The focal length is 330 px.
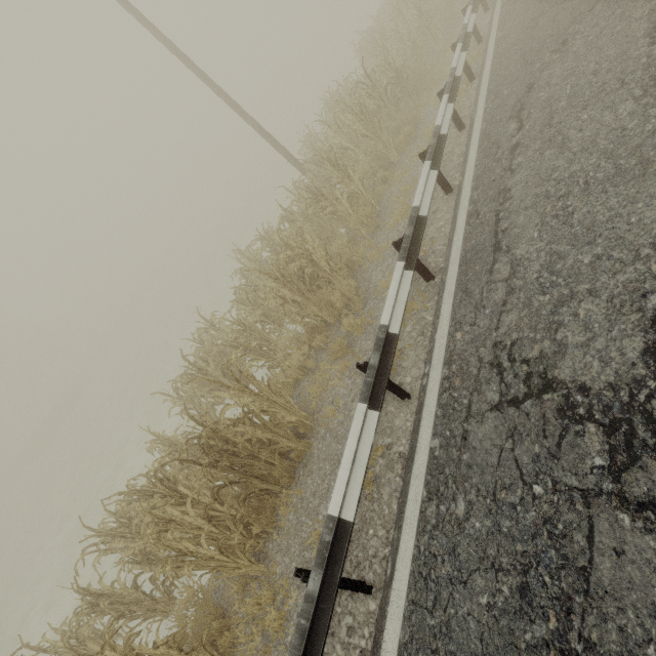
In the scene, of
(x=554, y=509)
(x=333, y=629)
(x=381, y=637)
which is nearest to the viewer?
(x=554, y=509)

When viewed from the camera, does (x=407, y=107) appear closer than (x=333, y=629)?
No

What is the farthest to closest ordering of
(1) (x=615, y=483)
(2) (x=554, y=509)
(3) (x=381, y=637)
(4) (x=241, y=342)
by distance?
(4) (x=241, y=342), (3) (x=381, y=637), (2) (x=554, y=509), (1) (x=615, y=483)

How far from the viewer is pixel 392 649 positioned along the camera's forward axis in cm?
269

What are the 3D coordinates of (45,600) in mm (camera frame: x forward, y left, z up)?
(11953, 10291, -9917)

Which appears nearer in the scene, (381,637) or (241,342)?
(381,637)

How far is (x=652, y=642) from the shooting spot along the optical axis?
5.81 feet

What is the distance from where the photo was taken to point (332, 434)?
4.80 meters

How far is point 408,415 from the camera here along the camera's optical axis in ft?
13.0

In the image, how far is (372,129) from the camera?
805 cm

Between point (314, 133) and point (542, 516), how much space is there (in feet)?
44.0

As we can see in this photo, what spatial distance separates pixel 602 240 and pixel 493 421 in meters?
2.05

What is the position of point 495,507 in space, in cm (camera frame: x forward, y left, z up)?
(265, -136, -145)

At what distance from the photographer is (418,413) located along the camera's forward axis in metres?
3.79

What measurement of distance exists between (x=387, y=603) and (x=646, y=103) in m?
5.80

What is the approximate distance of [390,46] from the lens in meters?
10.2

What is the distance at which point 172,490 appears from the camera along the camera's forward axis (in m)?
4.75

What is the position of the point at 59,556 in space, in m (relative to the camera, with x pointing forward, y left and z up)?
(13.69, 11.19, -9.52)

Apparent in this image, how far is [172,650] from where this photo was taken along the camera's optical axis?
3627mm

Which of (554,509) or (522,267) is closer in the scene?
(554,509)
